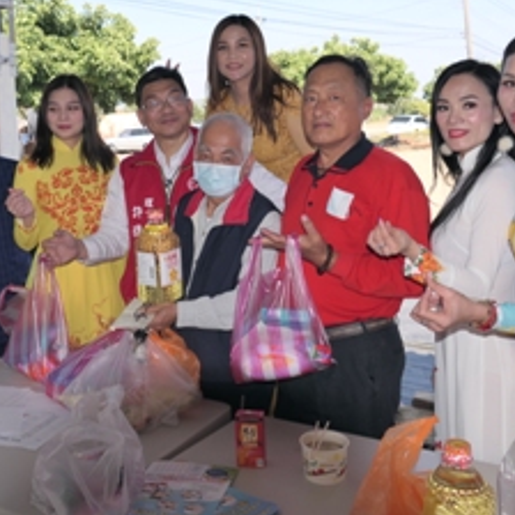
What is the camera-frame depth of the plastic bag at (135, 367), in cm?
181.4
